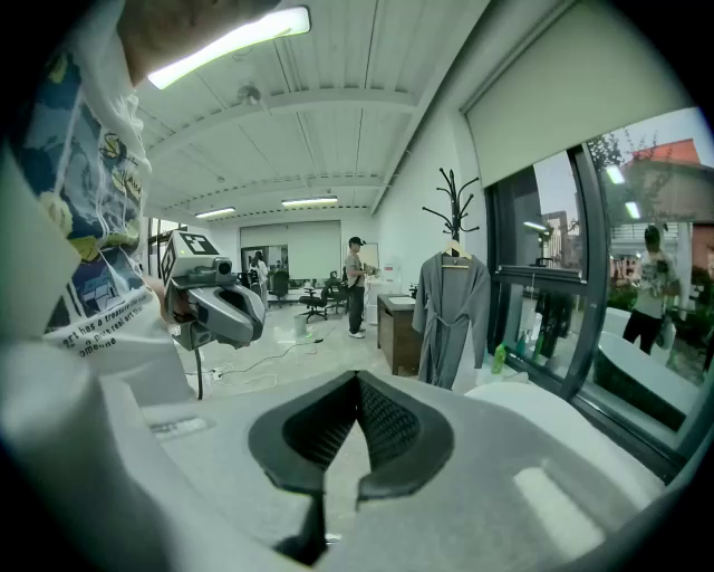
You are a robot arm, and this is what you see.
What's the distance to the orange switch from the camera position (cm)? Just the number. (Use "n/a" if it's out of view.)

n/a

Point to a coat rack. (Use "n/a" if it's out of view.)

<454, 212>

